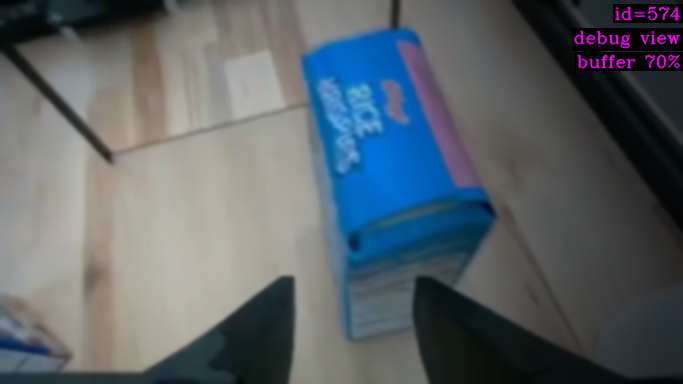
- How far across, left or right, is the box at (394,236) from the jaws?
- It's 1.0 centimeters right.
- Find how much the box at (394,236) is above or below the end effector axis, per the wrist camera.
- Offset is 1.6 centimeters up.
